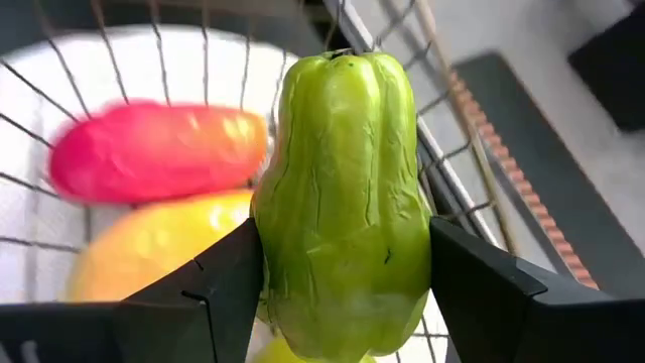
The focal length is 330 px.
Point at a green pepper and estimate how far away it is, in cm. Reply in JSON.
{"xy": [343, 192], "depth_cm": 8.2}
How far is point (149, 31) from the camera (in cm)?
26.3
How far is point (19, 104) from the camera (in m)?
0.21
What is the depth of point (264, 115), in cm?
26.8
